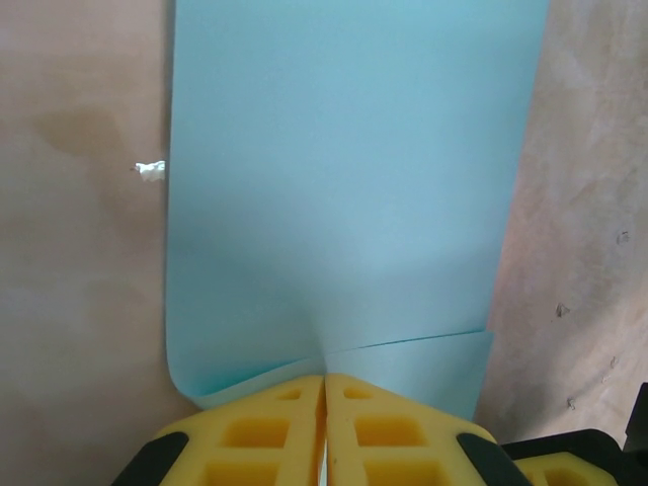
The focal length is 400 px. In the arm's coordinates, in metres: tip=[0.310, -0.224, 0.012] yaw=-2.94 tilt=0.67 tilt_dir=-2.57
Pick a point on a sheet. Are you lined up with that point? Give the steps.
Sheet: pixel (344, 182)
Spot straight below the gripper: (319, 391)
Gap right in the picture ≈ 0.006 m
Gap up in the picture ≈ 0.048 m
Picture right, in the arm's axes = (cos(yaw), sin(yaw)) = (cos(-2.94), sin(-2.94)) = (-0.980, -0.200)
Picture up, in the arm's axes = (-sin(yaw), cos(yaw)) = (0.200, -0.980)
Move = gap right · picture right + gap up · picture up = 0.006 · (-0.980, -0.200) + 0.048 · (0.200, -0.980) = (0.004, -0.048) m
Target = tip + move = (0.310, -0.224) + (0.004, -0.048) = (0.314, -0.272) m
Length of the move = √(0.004² + (-0.048)²) = 0.048 m
Lined up (within 0.02 m)? 0.048 ≥ 0.02, so no
